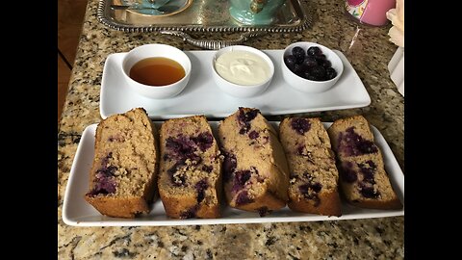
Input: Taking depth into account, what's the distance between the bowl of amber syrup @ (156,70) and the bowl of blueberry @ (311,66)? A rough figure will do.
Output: approx 0.19m
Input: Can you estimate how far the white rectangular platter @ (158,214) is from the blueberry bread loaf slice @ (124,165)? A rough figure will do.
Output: Around 0.06m, point to point.
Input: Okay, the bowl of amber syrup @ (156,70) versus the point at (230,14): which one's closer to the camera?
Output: Closer: the bowl of amber syrup @ (156,70)
